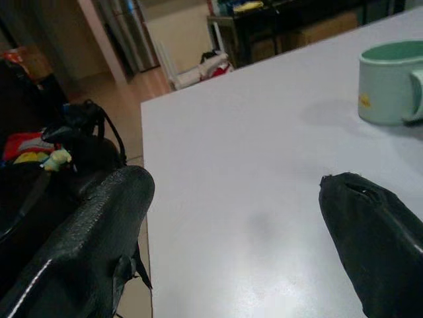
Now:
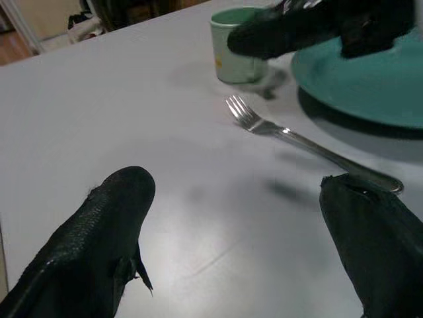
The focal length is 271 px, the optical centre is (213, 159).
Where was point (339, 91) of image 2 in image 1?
out of view
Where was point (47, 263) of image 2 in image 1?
on the gripper
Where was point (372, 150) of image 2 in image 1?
out of view
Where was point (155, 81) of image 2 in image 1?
[289, 117]
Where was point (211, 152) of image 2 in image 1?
hidden
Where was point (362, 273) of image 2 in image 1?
on the gripper
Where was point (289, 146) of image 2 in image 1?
out of view
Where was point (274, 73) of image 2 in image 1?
out of view
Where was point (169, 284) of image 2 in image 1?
out of view
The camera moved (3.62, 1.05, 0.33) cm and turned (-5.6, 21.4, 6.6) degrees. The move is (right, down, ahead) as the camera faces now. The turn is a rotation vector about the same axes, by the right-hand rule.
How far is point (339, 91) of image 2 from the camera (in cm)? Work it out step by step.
Same point in image 1: out of view, so can't triangulate
Depth by eye ≈ 31.0 cm
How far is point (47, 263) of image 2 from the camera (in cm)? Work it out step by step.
Same point in image 1: it moves with the camera, so can't triangulate
Depth by eye ≈ 5.7 cm
